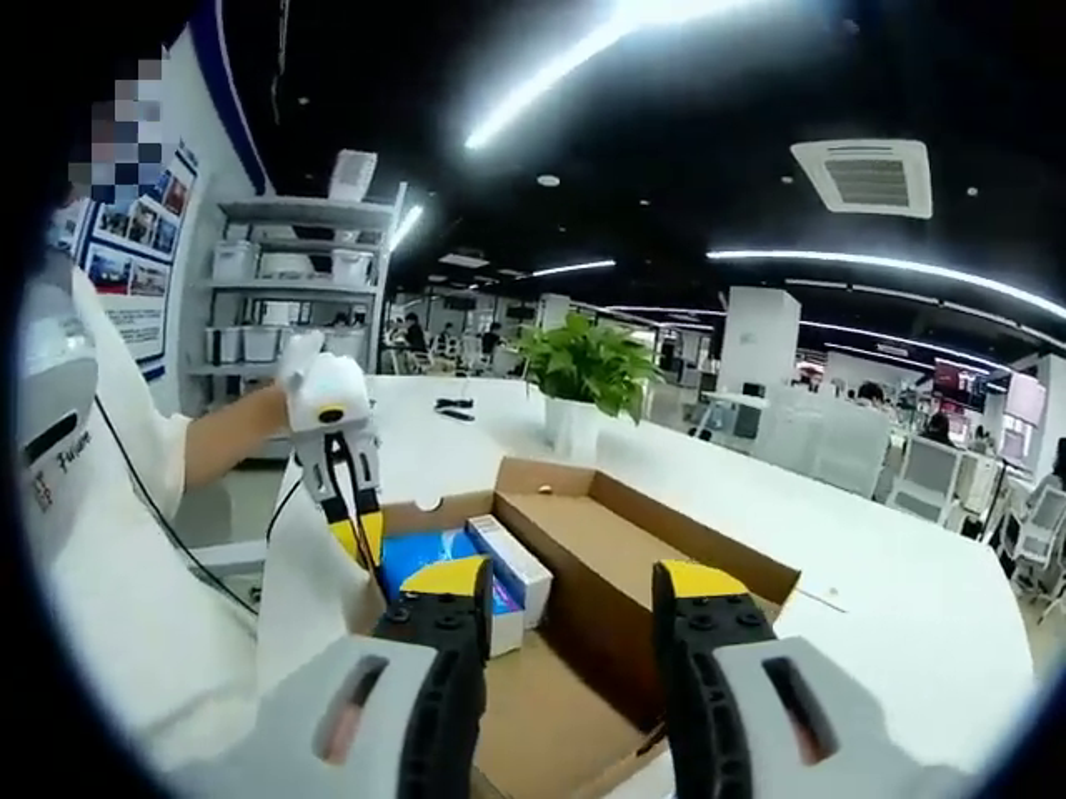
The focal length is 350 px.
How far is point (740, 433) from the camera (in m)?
4.35
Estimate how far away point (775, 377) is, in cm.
477.3
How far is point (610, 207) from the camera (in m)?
3.36
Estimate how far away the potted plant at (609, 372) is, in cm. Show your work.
Real span ≈ 26.9 cm
Edges: (544, 395), (651, 358)
Span in the image = √((651 − 544)² + (395 − 358)²) = 113 px
Depth = focal length × real span ÷ span in the image = 350 × 26.9 ÷ 113 = 83.3 cm
